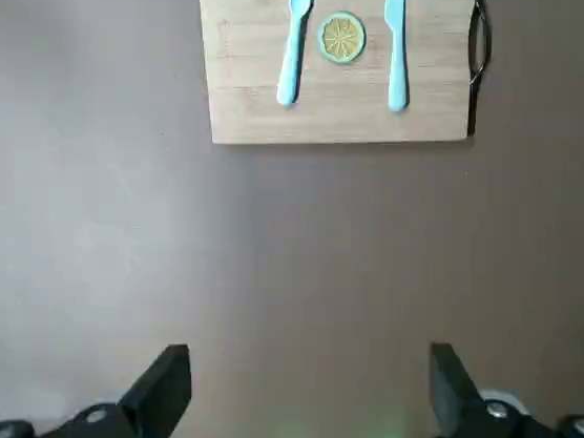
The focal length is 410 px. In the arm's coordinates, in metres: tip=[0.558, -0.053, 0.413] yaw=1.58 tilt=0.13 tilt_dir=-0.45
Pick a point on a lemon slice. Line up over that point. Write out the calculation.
Lemon slice: pixel (341, 30)
Going straight down, the gripper lands at: (347, 176)
Error right in the image ≈ -0.005 m
Error up in the image ≈ 0.182 m
Image right, in the arm's axes = (cos(yaw), sin(yaw)) = (cos(1.58), sin(1.58)) = (-0.009, 1.000)
Image up, in the arm's axes = (-sin(yaw), cos(yaw)) = (-1.000, -0.009)
Move = error right × image right + error up × image up = -0.005 × (-0.009, 1.000) + 0.182 × (-1.000, -0.009) = (-0.182, -0.007) m
Goal = tip + move = (0.558, -0.053) + (-0.182, -0.007) = (0.376, -0.060) m
Distance to move = √((-0.182)² + (-0.007)²) = 0.182 m
Lined up already (within 0.02 m)? 0.182 ≥ 0.02, so no
